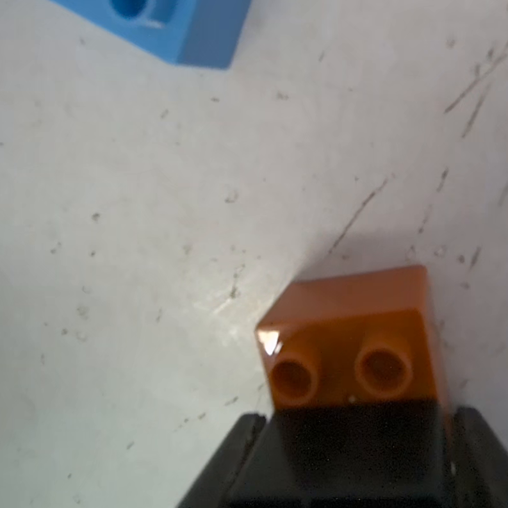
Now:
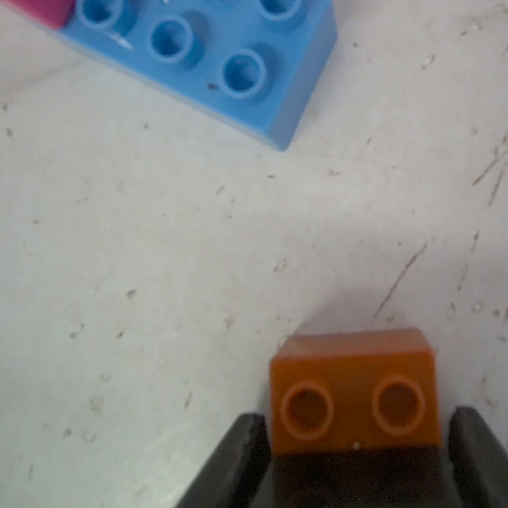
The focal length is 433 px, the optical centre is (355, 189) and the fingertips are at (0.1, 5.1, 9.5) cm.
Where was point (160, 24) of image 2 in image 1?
out of view
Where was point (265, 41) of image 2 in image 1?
out of view
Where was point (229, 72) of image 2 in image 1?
out of view
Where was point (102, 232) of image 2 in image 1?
[59, 155]
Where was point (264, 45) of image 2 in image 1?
out of view
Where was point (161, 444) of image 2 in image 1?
[141, 348]
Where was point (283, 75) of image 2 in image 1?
out of view
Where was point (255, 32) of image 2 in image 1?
out of view
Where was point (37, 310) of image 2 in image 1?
[19, 227]
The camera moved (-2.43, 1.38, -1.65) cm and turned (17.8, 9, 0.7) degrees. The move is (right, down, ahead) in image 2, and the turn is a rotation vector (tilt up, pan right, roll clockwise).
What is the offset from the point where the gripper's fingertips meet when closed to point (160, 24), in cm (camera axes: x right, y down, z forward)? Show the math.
Match in image 1: out of view, so can't triangulate
Depth by eye: about 8.5 cm
Right of the camera: about -3.8 cm
Down from the camera: about -3.0 cm
Offset = (right, down, depth) - fingertips = (-3.8, -3.0, 8.5) - (0.1, 5.1, 9.5) = (-3.9, -8.1, -1.0) cm
Is that point where the fingertips would close? no
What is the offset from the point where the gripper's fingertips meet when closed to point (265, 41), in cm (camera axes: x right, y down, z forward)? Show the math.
Match in image 1: out of view, so can't triangulate
Depth by eye: about 8.9 cm
Right of the camera: about -1.8 cm
Down from the camera: about -2.8 cm
Offset = (right, down, depth) - fingertips = (-1.8, -2.8, 8.9) - (0.1, 5.1, 9.5) = (-1.9, -7.9, -0.6) cm
Is that point where the fingertips would close? no
